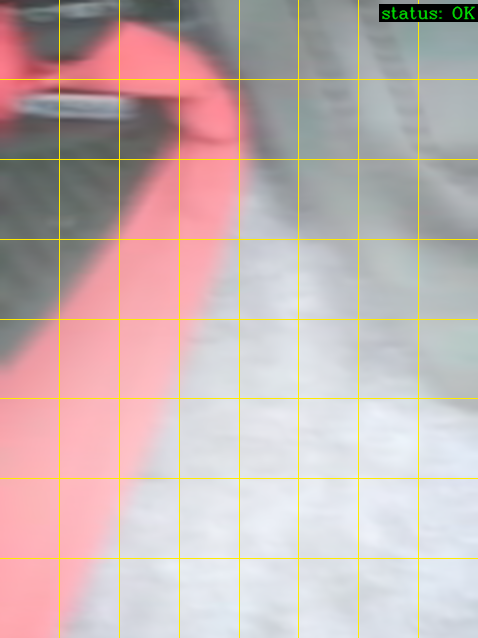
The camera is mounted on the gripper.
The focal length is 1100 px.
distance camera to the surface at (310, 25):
99 millimetres
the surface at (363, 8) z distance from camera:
97 millimetres
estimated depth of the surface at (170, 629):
134 millimetres
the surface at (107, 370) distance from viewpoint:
127 millimetres
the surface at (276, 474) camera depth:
125 millimetres
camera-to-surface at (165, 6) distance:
117 millimetres
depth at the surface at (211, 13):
109 millimetres
